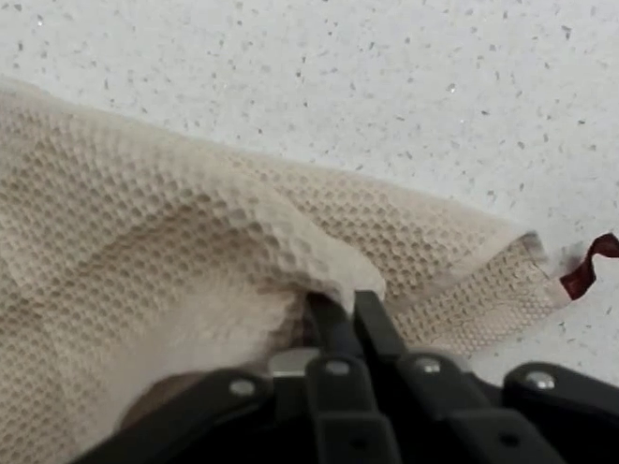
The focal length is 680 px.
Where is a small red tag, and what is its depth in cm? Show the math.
Pixel: (577, 282)
Edge pixels: (565, 288), (618, 240)
Apparent span = sqrt((618 - 565)^2 + (288 - 240)^2) = 72 px
Physical span ≈ 3.3 cm
Distance from the camera = focal length * physical span / apparent span = 680 * 3.3 / 72 = 31.2 cm
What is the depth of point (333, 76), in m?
0.28
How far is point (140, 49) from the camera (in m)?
0.28
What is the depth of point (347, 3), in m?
0.28
